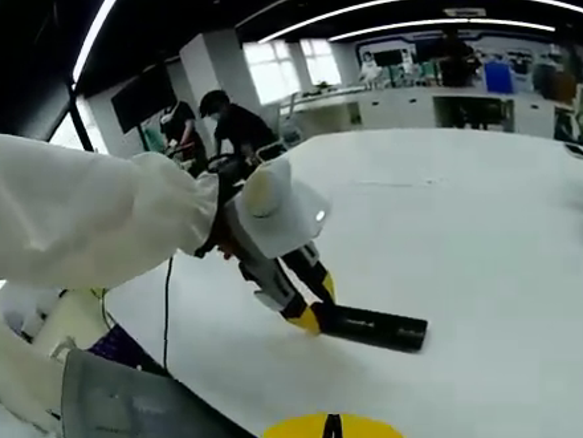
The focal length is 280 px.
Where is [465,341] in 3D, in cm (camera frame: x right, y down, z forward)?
(18.7, 12.6, 23.6)

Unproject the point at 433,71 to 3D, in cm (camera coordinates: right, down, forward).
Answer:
(217.5, -259.0, 374.3)

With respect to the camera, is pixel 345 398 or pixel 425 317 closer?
pixel 345 398

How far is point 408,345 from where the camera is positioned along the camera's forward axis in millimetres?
252

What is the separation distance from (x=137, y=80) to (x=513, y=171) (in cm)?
220.0

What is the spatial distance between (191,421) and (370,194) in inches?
21.28

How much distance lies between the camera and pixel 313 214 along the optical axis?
233 millimetres

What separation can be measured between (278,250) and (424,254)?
0.25 metres

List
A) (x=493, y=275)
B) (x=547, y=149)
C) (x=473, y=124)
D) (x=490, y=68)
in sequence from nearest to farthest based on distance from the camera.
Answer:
(x=493, y=275)
(x=547, y=149)
(x=490, y=68)
(x=473, y=124)

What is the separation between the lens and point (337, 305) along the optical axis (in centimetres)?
33.0

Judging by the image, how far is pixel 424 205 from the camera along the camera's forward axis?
0.50 metres

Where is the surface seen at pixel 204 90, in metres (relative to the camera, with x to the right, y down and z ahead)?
(-1.234, -1.822, 3.503)

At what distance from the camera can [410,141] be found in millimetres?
878

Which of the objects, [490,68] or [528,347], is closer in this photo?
[528,347]

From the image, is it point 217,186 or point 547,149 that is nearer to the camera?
point 217,186

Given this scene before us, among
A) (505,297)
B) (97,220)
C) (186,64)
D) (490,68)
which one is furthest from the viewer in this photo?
(186,64)

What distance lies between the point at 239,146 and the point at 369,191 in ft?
5.77

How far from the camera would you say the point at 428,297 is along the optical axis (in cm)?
30.8

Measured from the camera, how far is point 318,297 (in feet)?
1.12

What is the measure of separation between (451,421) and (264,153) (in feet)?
7.03

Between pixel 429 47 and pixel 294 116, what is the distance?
2847mm

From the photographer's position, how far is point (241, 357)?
1.062ft

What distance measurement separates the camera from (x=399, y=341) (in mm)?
259
